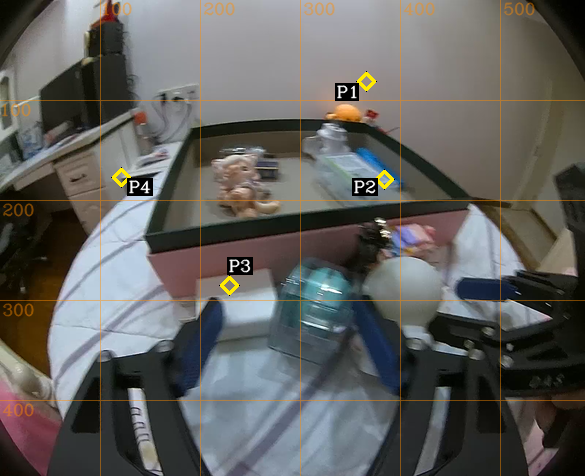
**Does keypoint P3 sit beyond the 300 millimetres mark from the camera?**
no

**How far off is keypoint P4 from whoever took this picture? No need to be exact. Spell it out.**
eight hundred seventy-seven millimetres

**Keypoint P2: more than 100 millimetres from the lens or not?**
yes

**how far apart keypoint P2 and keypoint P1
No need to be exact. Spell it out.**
one thousand two hundred forty-eight millimetres

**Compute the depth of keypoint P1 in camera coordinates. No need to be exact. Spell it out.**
one thousand twenty-six millimetres

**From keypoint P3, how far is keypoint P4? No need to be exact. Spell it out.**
one thousand one hundred forty millimetres

